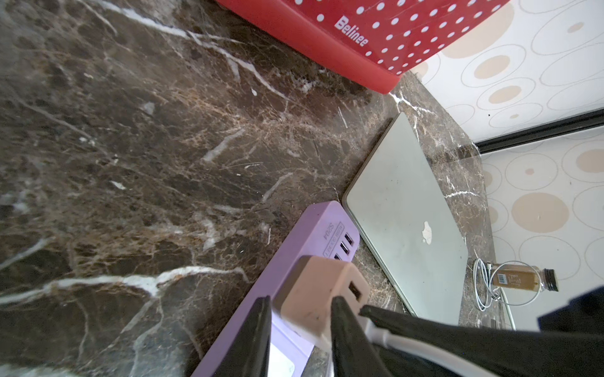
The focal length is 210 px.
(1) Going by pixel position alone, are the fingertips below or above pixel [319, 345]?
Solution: Above
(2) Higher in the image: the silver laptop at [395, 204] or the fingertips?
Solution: The silver laptop at [395, 204]
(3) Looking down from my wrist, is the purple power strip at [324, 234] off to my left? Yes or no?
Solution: No
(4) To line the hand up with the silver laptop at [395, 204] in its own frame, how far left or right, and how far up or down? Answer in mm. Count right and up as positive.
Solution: [+126, -56]
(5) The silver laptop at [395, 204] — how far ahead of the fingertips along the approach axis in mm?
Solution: 177
